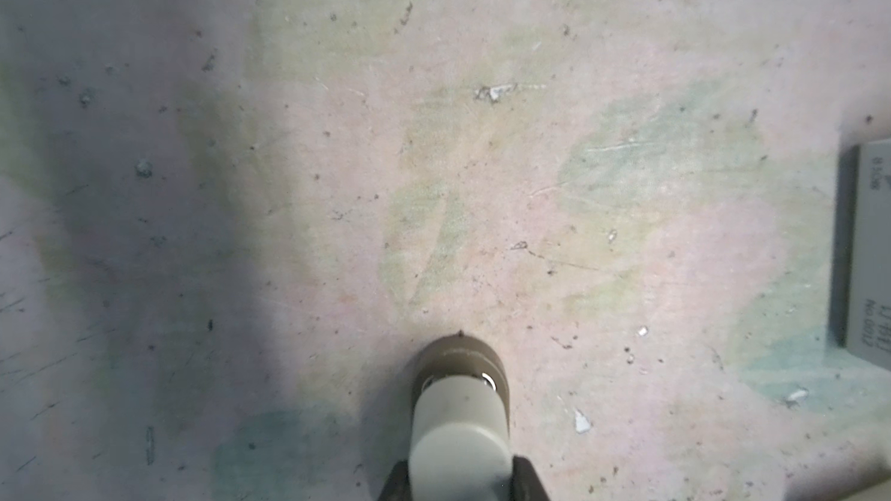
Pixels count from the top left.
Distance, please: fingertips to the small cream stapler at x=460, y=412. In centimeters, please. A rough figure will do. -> 2
